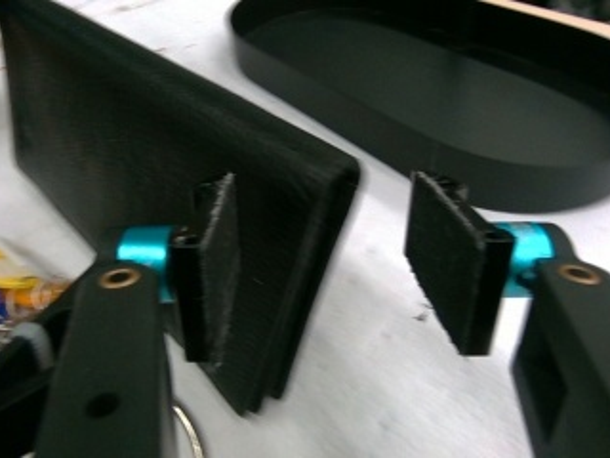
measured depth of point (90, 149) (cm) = 17
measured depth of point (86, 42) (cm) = 15
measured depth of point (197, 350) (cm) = 8
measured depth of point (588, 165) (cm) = 18
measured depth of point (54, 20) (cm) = 16
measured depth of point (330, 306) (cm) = 17
